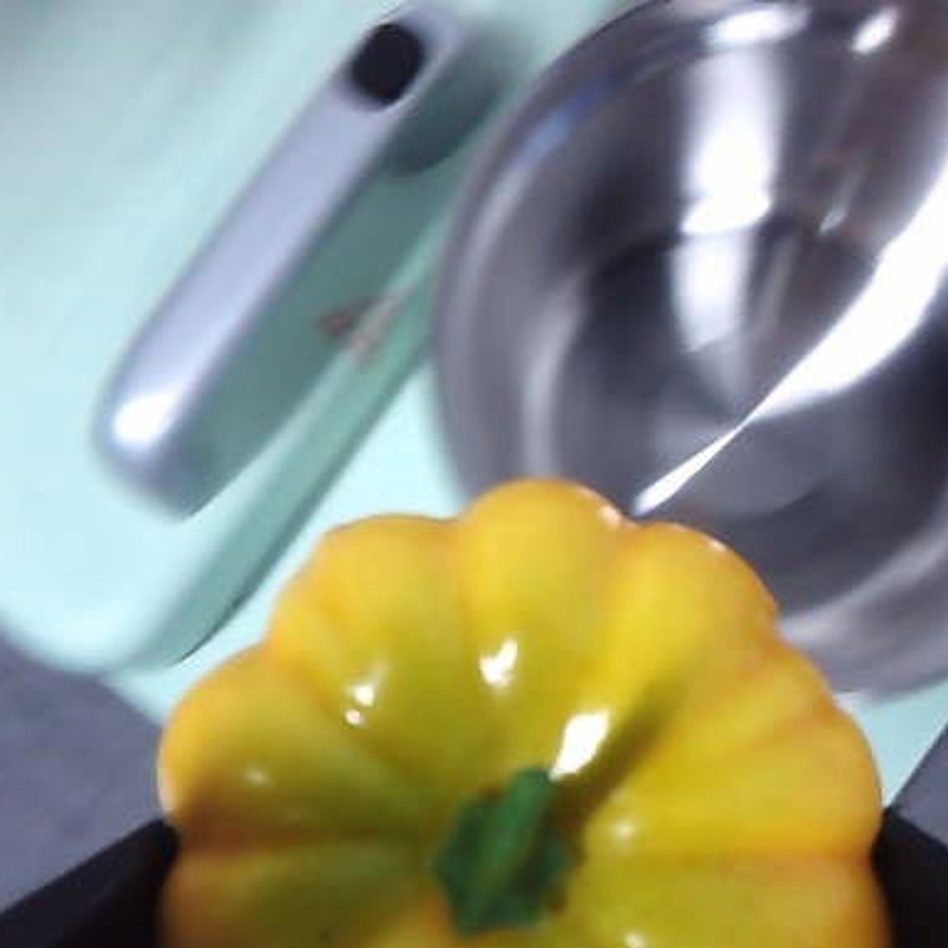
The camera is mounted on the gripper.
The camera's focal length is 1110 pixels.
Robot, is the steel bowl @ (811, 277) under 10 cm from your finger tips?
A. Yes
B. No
B. No

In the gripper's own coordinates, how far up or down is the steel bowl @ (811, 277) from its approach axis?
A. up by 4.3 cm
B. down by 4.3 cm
A. up by 4.3 cm

